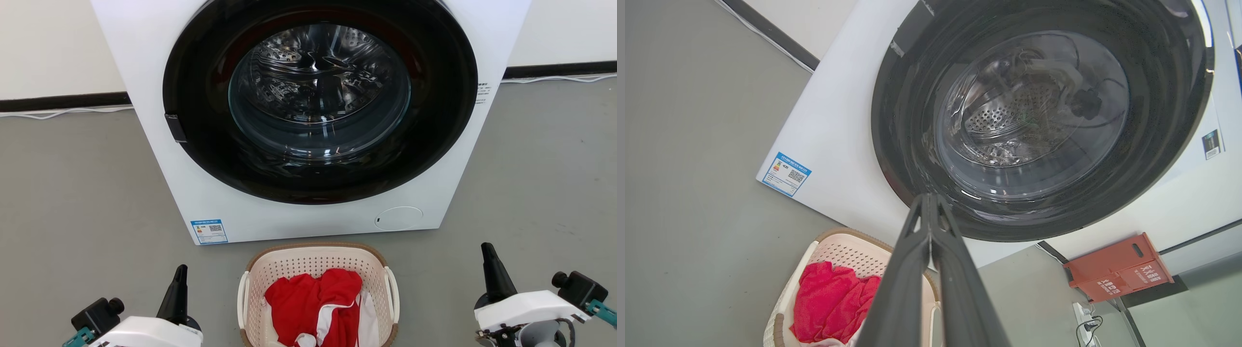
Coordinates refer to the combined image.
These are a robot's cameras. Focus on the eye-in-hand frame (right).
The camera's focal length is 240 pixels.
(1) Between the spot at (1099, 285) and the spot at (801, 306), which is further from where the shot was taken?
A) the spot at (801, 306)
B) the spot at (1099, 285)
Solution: B
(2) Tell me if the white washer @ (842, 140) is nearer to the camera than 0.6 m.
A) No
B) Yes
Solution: B
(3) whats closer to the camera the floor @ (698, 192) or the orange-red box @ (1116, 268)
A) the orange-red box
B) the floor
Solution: B
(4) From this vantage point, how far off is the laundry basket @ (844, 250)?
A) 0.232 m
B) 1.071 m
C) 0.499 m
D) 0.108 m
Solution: C
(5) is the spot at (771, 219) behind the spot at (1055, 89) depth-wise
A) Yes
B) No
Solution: A
